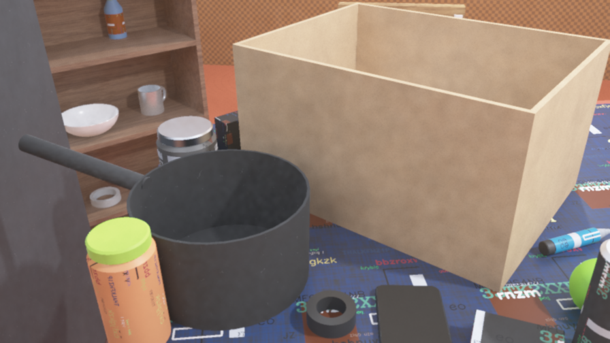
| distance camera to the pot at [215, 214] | 736 millimetres |
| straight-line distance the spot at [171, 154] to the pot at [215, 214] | 112 millimetres |
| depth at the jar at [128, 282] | 503 millimetres |
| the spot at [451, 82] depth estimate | 885 millimetres |
